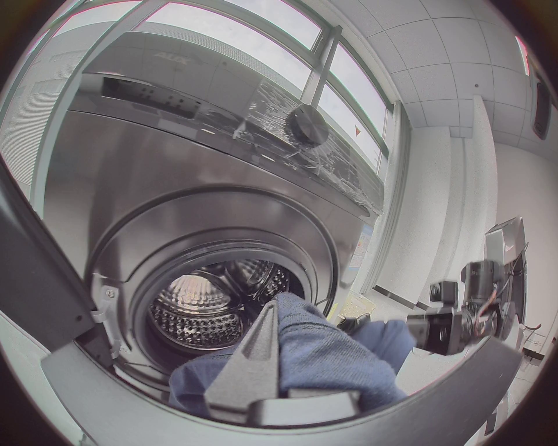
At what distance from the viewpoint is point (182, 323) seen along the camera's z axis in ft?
1.160

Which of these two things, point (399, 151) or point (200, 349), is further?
point (399, 151)

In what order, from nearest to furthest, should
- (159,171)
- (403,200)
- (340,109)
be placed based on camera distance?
1. (159,171)
2. (340,109)
3. (403,200)

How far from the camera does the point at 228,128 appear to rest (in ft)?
0.443

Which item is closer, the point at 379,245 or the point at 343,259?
the point at 343,259

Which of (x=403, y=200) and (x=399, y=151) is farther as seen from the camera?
(x=403, y=200)

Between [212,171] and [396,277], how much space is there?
2.548 meters

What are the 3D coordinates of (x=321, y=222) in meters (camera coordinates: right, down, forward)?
(0.070, 0.000, 0.240)

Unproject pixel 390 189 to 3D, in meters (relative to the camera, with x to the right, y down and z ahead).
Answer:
(1.374, -0.411, 1.573)

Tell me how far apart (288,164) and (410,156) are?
9.083 feet

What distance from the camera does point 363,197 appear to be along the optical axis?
271mm

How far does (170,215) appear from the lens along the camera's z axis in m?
0.137

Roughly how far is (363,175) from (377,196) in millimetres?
84

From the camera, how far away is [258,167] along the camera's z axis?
0.542 ft

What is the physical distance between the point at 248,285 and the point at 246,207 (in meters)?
0.474

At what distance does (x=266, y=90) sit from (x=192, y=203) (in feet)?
0.523

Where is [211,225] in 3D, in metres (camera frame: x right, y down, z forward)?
(-0.077, 0.003, 0.163)

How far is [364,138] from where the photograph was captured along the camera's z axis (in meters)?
1.464

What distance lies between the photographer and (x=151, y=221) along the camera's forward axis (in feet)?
0.417

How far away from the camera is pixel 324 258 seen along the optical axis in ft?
0.898

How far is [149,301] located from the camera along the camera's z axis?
134 mm

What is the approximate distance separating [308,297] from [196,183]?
270mm

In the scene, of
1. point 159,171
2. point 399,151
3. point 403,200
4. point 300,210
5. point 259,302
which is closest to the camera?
point 159,171
